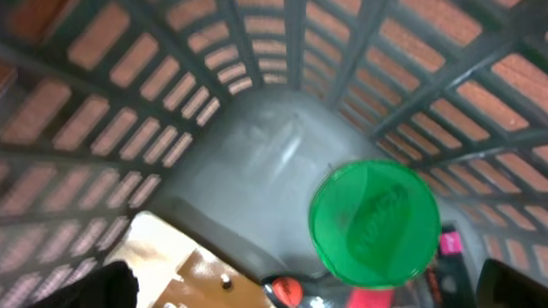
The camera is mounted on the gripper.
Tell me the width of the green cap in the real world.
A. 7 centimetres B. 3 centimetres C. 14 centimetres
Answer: A
